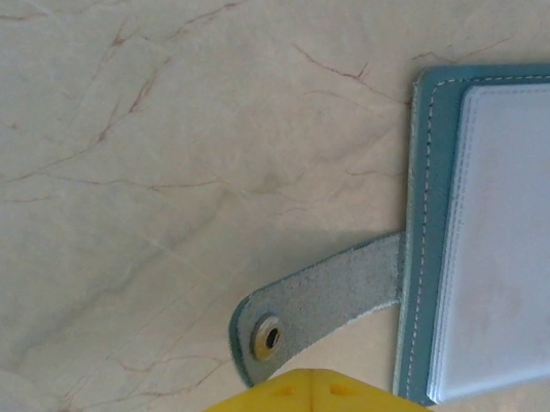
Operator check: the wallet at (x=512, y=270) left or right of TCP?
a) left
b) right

b

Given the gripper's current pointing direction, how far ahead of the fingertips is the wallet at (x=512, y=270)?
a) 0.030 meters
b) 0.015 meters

a

